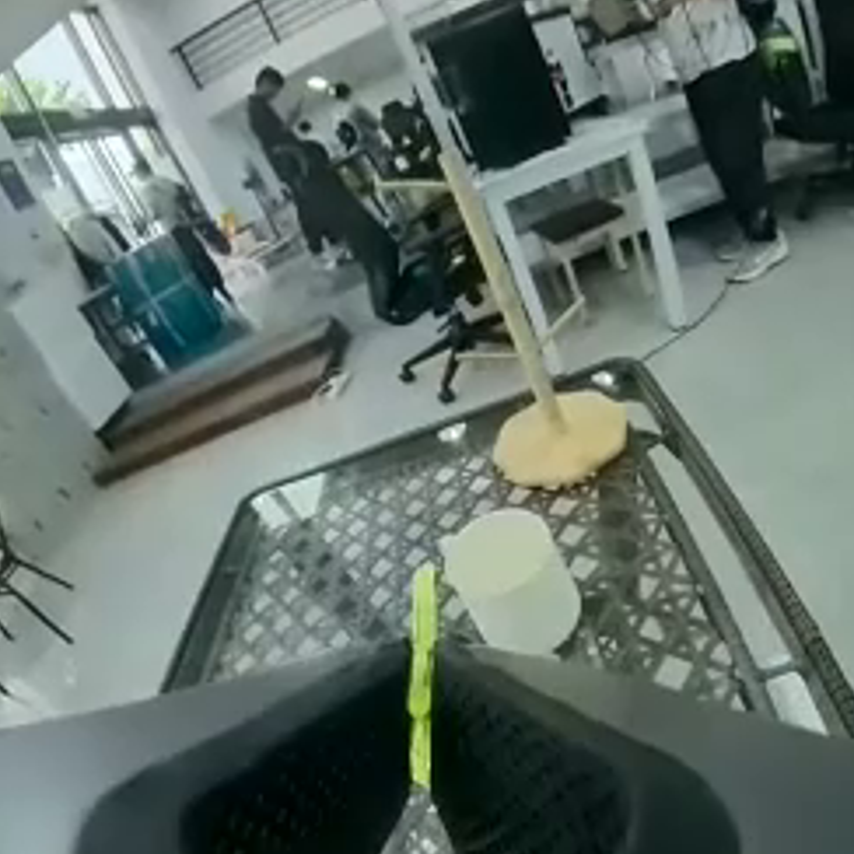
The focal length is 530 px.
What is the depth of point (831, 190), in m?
2.262
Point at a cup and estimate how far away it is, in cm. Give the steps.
Pixel: (505, 568)
Opposite edges: (468, 608), (562, 561)
Apparent span = √((562 - 468)² + (608 - 561)²) = 105 px
Physical span ≈ 7.4 cm
Depth = focal length · physical span / apparent span = 530 · 7.4 / 105 = 37.4 cm
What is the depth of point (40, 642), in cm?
185.1
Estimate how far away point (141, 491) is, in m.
2.671
